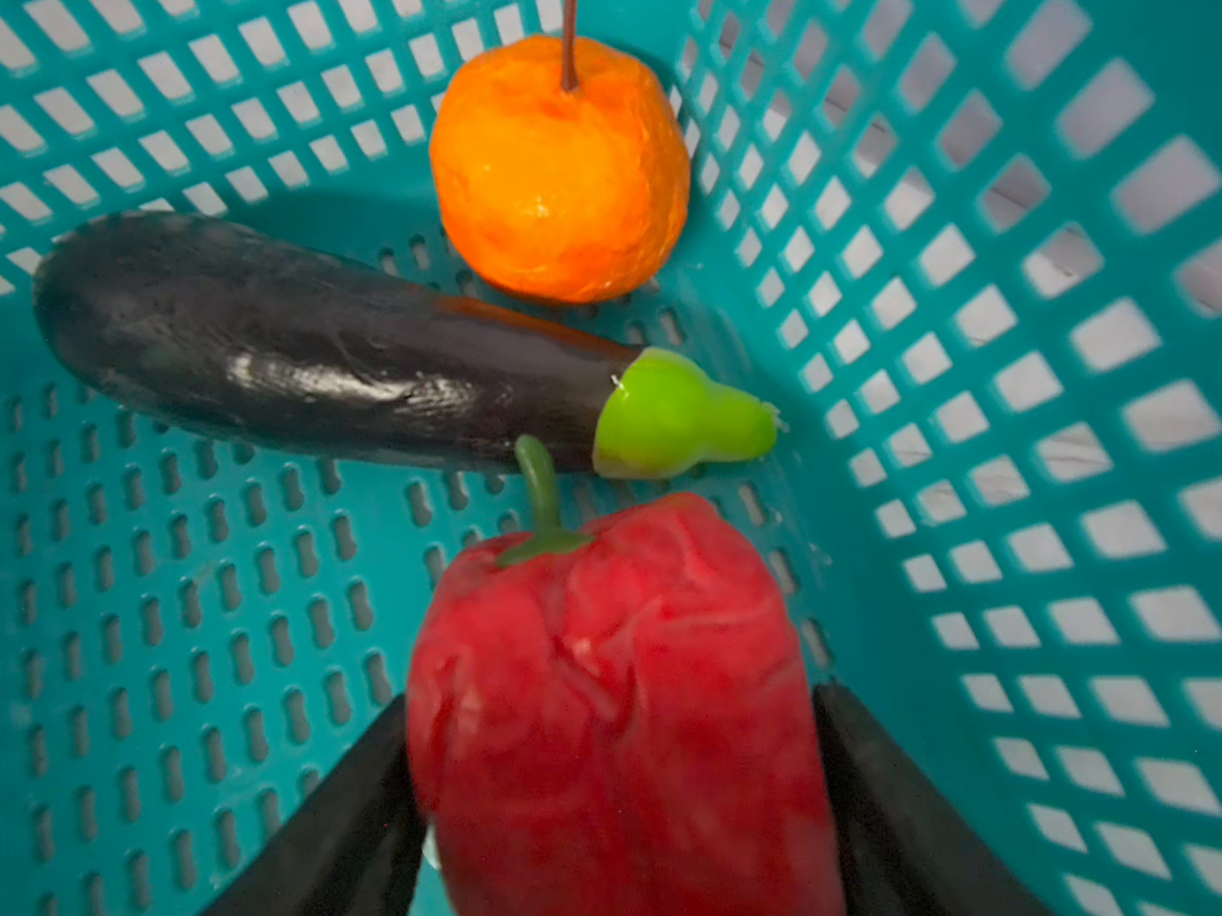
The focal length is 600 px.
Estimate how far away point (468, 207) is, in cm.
12.5
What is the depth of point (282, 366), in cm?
11.6
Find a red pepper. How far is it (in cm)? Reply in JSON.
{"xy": [603, 600], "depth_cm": 7.7}
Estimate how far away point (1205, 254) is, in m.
0.063
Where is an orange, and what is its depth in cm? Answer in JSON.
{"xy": [556, 178], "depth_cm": 11.9}
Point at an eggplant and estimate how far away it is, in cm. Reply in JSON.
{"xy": [289, 344], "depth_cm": 11.6}
